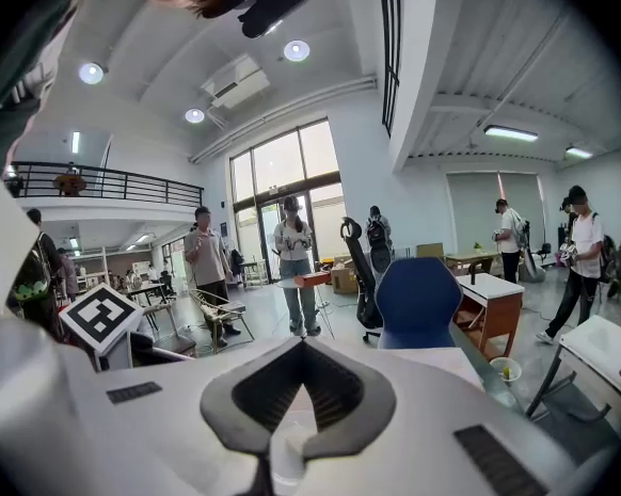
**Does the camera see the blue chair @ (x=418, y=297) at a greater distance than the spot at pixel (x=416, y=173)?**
no

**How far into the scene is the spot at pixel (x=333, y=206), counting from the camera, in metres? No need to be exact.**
3.88

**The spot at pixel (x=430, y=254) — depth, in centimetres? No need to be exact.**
284

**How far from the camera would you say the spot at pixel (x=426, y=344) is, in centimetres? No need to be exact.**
63

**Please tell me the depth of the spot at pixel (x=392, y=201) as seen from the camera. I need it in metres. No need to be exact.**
3.15

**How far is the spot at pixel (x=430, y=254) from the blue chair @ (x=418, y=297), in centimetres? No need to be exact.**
282

